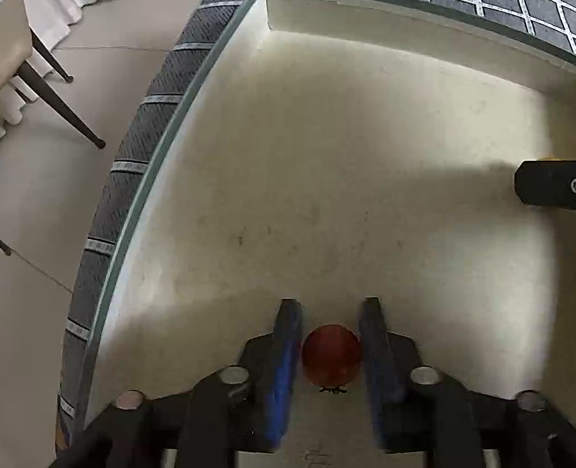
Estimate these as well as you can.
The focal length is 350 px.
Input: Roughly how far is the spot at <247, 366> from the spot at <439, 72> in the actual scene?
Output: My estimate is 169 millimetres.
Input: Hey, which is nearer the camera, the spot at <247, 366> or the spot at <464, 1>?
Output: The spot at <247, 366> is the nearer one.
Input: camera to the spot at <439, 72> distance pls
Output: It's roughly 160 millimetres from the lens.
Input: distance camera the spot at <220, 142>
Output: It's about 161 millimetres away.
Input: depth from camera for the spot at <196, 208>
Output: Approximately 152 millimetres.
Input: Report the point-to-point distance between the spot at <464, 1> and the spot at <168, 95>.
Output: Somewhere around 207 millimetres.
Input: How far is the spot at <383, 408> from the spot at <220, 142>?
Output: Roughly 134 millimetres.
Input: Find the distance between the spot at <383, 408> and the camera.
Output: Maybe 71 millimetres.
